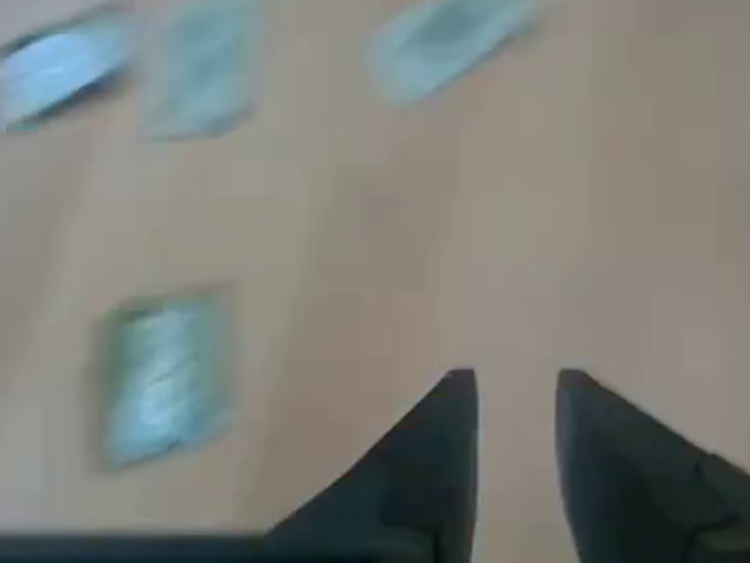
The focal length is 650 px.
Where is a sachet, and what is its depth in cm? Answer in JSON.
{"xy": [168, 374], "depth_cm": 21.3}
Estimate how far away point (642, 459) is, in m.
0.071
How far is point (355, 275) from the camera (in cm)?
21.4
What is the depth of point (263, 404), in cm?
20.6
